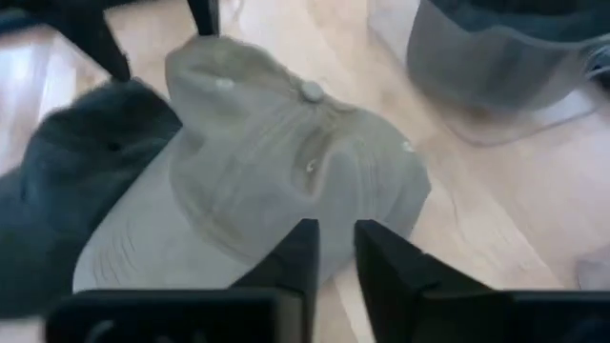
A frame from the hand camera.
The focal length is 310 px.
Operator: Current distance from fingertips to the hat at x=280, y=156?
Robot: Around 7.6 centimeters.
